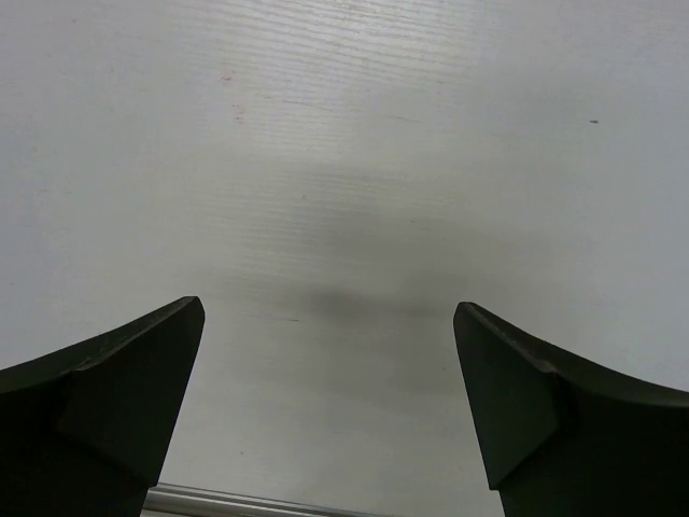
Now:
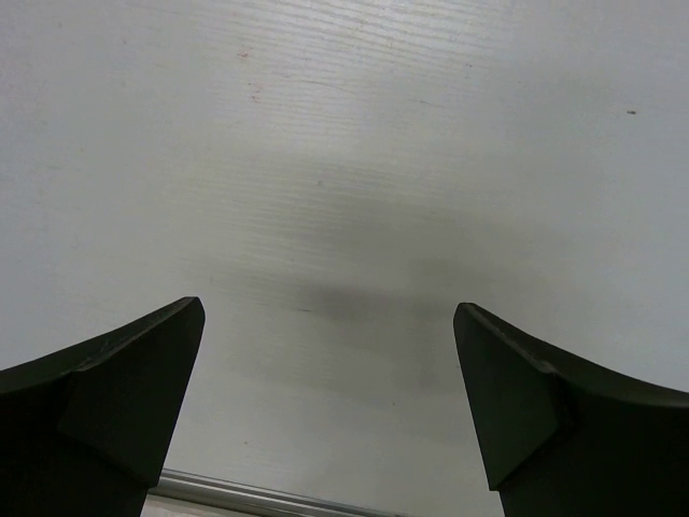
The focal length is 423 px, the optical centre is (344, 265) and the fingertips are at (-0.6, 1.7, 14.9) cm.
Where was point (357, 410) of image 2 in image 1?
[353, 414]
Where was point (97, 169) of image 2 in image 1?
[88, 190]
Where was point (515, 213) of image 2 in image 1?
[494, 219]
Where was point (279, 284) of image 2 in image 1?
[275, 293]
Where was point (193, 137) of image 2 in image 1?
[180, 157]
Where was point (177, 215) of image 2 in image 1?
[168, 232]
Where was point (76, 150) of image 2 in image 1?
[67, 172]
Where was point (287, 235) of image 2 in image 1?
[279, 246]
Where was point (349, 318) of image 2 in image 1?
[344, 323]
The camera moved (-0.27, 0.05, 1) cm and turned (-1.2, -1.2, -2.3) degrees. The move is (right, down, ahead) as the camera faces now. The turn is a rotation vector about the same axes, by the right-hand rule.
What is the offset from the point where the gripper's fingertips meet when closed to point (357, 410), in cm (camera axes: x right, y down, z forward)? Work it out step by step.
Same point in image 1: (353, 414)
Lens distortion: small
Without the rotation = (353, 414) rotated by (1.2, 1.2, 2.3) degrees = (356, 405)
Disparity in y = 405 - 410 = -5 px, too small to triangulate
Estimated depth ≈ 28.8 cm
Right of the camera = (x - centre x) × depth / focal length = (357 - 344) × 28.8 / 423 = 0.9 cm
Down from the camera = (y - centre y) × depth / focal length = (410 - 265) × 28.8 / 423 = 9.9 cm
Offset = (right, down, depth) - fingertips = (0.9, 9.9, 28.8) - (-0.6, 1.7, 14.9) = (1.5, 8.2, 13.9) cm
Is that point where the fingertips would close? no
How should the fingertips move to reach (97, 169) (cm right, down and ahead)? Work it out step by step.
Same point in image 1: (88, 190)
Lens distortion: small
Without the rotation = (88, 190) rotated by (1.2, 1.2, 2.3) degrees = (102, 172)
Disparity in x = 102 - 97 = 5 px, too small to triangulate
Estimated depth ≈ 24.8 cm
Right of the camera ≈ -14.7 cm
Down from the camera ≈ -5.7 cm
Offset = (right, down, depth) - fingertips = (-14.7, -5.7, 24.8) - (-0.6, 1.7, 14.9) = (-14.1, -7.4, 9.9) cm
Is that point where the fingertips would close? no
